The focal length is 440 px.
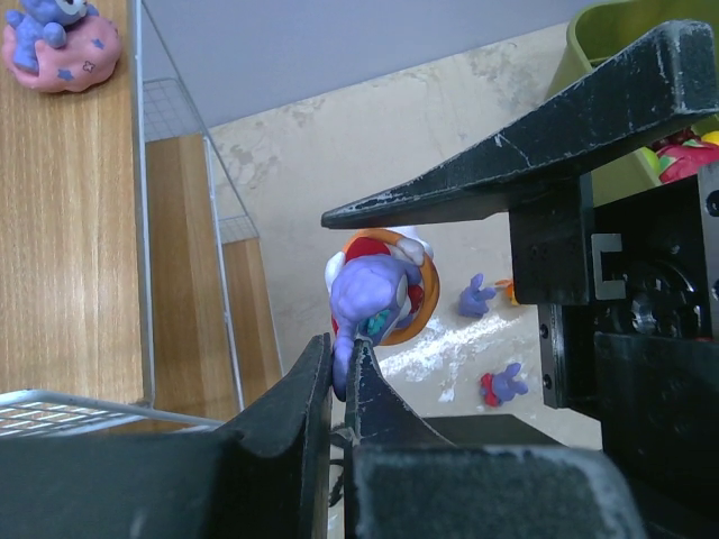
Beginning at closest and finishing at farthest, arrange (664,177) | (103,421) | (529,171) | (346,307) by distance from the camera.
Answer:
(529,171)
(346,307)
(103,421)
(664,177)

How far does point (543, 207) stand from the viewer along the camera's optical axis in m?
0.155

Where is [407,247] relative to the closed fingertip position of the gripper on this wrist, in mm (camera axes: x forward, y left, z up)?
(30, -25, 35)

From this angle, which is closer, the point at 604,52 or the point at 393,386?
the point at 393,386

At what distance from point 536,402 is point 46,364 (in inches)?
22.26

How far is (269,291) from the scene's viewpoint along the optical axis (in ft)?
2.127

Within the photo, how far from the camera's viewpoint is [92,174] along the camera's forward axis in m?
0.231

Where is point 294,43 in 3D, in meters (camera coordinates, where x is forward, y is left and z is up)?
(0.678, 0.112, 0.358)

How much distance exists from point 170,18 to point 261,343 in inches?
17.67

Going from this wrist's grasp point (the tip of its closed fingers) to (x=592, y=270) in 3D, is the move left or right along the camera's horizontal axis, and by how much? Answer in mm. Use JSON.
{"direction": "right", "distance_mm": 78}

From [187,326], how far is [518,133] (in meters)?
0.326

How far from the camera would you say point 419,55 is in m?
0.800

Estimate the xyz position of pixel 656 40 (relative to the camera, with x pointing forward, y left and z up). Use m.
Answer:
(0.092, -0.061, 0.049)

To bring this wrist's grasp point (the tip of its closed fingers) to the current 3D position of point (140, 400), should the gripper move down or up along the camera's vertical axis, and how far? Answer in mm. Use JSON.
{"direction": "down", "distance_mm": 31}

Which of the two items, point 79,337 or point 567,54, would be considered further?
point 567,54

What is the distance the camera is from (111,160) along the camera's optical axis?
0.771 feet

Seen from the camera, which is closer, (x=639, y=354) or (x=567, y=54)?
(x=639, y=354)

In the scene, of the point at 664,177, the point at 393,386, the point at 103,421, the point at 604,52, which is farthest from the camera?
the point at 604,52

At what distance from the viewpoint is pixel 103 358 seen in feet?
0.637

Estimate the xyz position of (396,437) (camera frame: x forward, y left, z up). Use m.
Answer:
(0.070, -0.005, -0.026)

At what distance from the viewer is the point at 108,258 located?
0.697 feet

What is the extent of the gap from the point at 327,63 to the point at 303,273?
0.364 m

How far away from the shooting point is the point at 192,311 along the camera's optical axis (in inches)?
14.75

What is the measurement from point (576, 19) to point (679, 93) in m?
0.681

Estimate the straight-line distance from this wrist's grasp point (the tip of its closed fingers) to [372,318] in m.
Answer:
0.015

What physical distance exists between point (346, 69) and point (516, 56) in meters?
0.333

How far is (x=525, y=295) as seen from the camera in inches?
6.78
